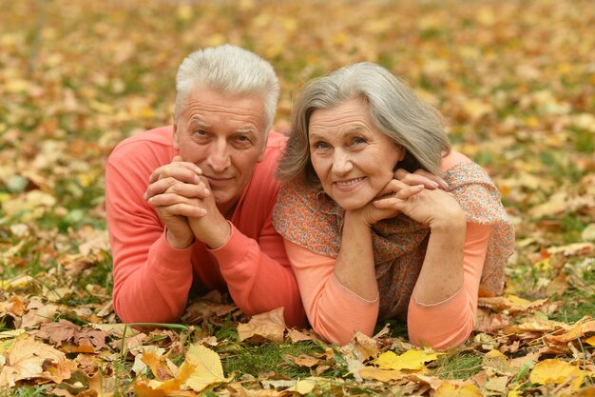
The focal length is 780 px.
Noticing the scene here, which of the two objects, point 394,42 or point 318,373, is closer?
point 318,373

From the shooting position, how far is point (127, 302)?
3.17 m

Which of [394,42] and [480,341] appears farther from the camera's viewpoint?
[394,42]

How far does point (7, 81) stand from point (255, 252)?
18.5ft

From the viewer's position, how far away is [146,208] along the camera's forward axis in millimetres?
3303

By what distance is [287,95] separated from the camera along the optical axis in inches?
317

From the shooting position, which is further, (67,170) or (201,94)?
(67,170)

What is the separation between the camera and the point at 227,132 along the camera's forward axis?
3035mm

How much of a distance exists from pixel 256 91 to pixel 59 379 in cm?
131

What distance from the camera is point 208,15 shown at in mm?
11906

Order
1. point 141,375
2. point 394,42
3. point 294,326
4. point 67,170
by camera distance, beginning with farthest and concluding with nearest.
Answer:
point 394,42, point 67,170, point 294,326, point 141,375

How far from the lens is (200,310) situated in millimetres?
3463

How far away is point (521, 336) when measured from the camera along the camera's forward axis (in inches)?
123

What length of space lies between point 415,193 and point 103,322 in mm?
1506

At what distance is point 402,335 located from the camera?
10.8 ft

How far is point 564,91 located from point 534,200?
3075mm

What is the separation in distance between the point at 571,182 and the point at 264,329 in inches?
116

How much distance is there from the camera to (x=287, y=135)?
3.17 metres

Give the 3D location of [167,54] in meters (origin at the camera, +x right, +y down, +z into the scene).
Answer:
(-1.61, -1.78, 9.65)

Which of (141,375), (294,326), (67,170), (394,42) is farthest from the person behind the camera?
(394,42)

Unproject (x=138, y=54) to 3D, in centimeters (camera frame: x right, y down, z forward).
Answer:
(-197, -177, 961)

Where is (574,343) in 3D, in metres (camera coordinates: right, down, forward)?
(1.06, 0.55, 2.97)

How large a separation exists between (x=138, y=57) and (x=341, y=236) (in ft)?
22.7
